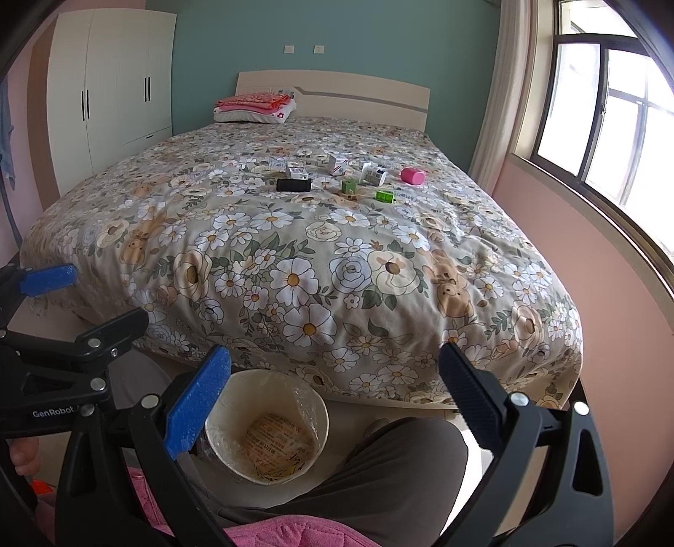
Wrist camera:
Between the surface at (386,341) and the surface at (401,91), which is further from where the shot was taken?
surface at (401,91)
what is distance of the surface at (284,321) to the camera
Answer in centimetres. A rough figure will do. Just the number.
38
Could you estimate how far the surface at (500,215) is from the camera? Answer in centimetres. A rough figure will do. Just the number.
67
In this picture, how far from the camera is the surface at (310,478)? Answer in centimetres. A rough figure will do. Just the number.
54
